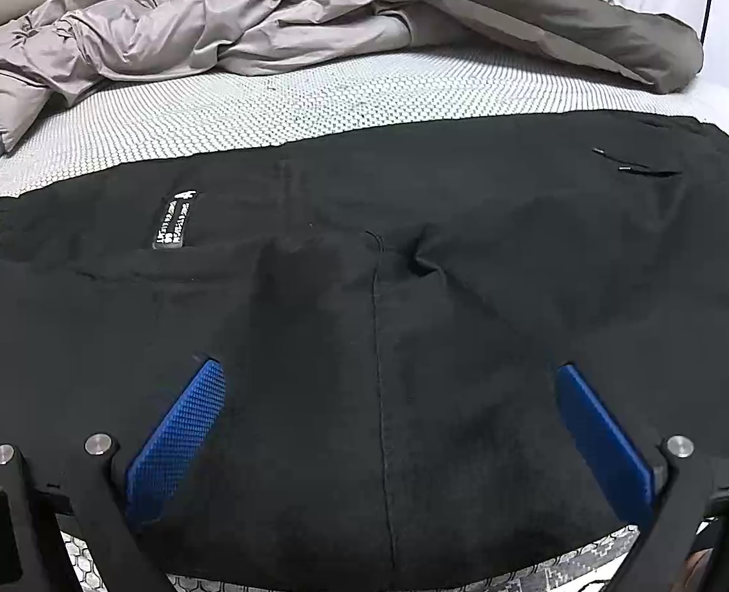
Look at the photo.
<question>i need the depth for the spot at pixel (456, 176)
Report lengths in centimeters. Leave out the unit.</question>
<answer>31.7</answer>
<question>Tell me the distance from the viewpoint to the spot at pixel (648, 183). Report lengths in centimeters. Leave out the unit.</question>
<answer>29.6</answer>
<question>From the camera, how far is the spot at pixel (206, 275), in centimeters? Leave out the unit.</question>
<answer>22.6</answer>
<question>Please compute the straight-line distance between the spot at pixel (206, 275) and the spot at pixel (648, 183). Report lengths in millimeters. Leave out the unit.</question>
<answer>381</answer>
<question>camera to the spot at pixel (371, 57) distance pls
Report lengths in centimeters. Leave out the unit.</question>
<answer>63.2</answer>
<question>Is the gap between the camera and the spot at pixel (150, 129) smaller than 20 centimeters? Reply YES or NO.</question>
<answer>NO</answer>
